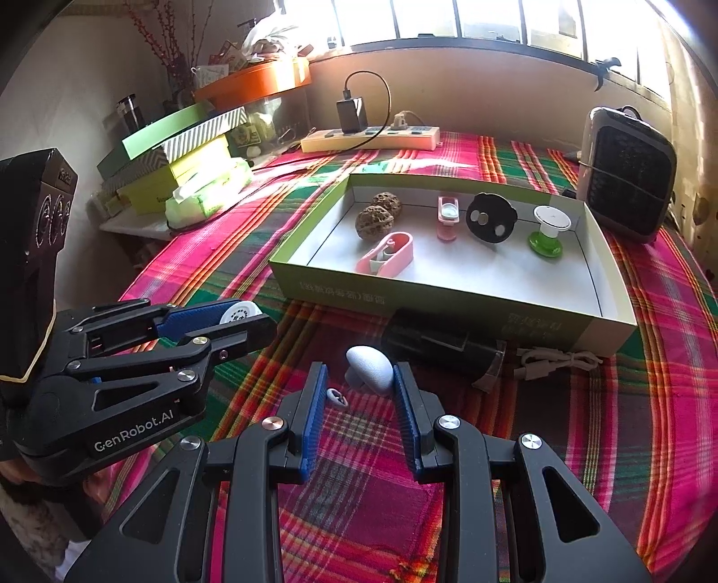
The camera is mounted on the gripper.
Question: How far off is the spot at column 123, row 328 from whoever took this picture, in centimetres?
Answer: The spot at column 123, row 328 sits about 11.1 centimetres away.

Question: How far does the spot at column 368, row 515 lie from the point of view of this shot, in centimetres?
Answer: Estimated at 10.0 centimetres.

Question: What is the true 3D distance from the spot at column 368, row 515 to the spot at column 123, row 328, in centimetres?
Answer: Best guess: 15.8 centimetres.

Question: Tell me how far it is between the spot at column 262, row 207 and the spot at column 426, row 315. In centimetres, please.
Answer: 26.6 centimetres

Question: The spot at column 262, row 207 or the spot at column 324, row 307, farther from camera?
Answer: The spot at column 262, row 207 is deeper.

